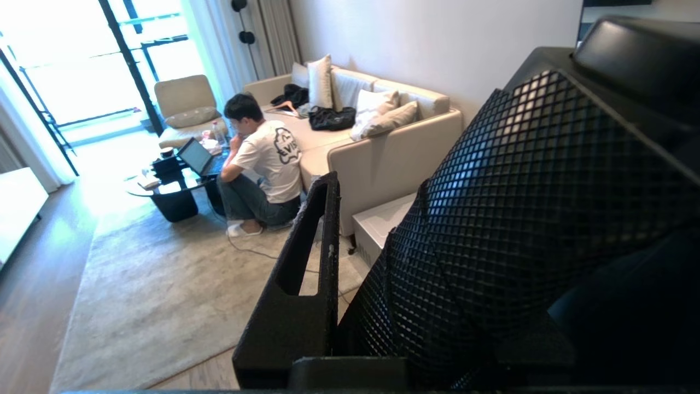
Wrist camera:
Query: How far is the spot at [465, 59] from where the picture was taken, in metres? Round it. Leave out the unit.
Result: 1.85
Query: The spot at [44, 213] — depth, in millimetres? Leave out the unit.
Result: 3445
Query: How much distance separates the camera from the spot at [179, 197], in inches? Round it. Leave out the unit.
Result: 108
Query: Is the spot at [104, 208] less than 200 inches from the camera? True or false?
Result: true
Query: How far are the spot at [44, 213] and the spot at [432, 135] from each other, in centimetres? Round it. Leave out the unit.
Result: 383
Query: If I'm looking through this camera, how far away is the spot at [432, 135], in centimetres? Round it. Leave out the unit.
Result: 196
